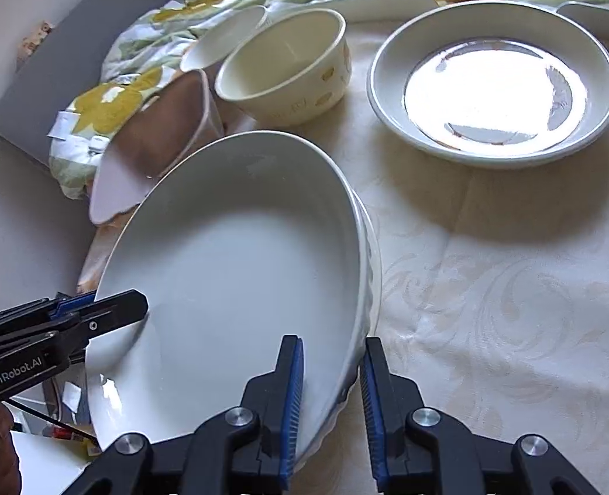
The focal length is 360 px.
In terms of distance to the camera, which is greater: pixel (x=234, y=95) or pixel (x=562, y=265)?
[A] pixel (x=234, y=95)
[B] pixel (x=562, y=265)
[A] pixel (x=234, y=95)
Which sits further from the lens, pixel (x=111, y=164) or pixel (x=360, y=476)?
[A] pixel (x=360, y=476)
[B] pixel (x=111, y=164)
[B] pixel (x=111, y=164)
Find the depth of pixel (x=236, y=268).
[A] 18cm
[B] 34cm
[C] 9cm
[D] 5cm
[A] 18cm
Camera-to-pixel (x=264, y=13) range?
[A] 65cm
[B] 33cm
[B] 33cm
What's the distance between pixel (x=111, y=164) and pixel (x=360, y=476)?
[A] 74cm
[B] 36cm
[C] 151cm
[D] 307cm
[B] 36cm
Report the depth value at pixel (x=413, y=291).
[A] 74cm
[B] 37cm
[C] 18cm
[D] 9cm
[C] 18cm
